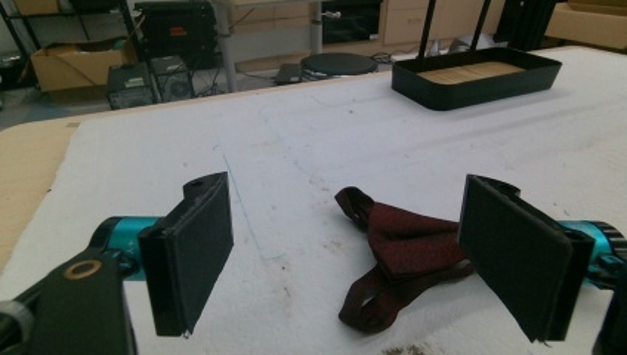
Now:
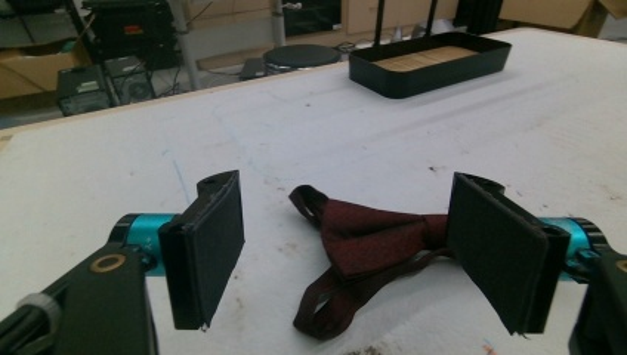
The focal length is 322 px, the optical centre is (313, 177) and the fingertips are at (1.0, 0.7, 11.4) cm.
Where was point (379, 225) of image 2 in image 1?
[425, 230]
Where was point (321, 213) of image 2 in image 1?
[367, 215]
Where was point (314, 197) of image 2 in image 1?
[359, 199]
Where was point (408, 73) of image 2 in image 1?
[452, 86]
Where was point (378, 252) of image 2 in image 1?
[424, 256]
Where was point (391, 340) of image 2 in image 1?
[433, 342]
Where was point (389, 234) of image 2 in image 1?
[436, 239]
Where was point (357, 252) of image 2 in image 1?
[404, 253]
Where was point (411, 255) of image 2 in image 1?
[457, 261]
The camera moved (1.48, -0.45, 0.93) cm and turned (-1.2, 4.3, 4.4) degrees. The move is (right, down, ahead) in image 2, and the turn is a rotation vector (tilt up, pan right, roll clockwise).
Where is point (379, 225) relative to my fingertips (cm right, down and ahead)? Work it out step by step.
Match in image 1: (425, 230)
Lens distortion: small
Corrected for the turn = (425, 230) rotated by (1.2, -4.3, -4.4) degrees = (402, 214)
Disparity in x = 402 - 379 = 23 px
Pixels from centre = 402 - 313 = 89 px
Depth = (focal length × move right - pixels from centre × move ahead) / disparity = (322 × 1.48 - 89 × 0.93) / 23 = (476.56 - 82.77) / 23 = 393.79 / 23 = 17.1 cm
Right of the camera = (x - centre x) × depth / focal length = (379 - 313) × 17.1 / 322 = 3.5 cm
Down from the camera = (y - centre y) × depth / focal length = (225 - 177) × 17.1 / 322 = 2.5 cm
Offset = (right, down, depth) - fingertips = (3.5, 2.5, 17.1) - (1.0, 0.7, 11.4) = (2.5, 1.8, 5.7) cm
Between the fingers? no
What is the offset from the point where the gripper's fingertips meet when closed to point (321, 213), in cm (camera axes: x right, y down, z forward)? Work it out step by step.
Match in image 1: (367, 215)
Lens distortion: small
Corrected for the turn = (367, 215) rotated by (1.2, -4.3, -4.4) degrees = (345, 205)
Disparity in x = 345 - 321 = 24 px
Pixels from centre = 345 - 313 = 32 px
Depth = (focal length × move right - pixels from centre × move ahead) / disparity = (322 × 1.48 - 32 × 0.93) / 24 = (476.56 - 29.76) / 24 = 446.8 / 24 = 18.6 cm
Right of the camera = (x - centre x) × depth / focal length = (321 - 313) × 18.6 / 322 = 0.5 cm
Down from the camera = (y - centre y) × depth / focal length = (213 - 177) × 18.6 / 322 = 2.1 cm
Offset = (right, down, depth) - fingertips = (0.5, 2.1, 18.6) - (1.0, 0.7, 11.4) = (-0.5, 1.4, 7.2) cm
Between the fingers? no
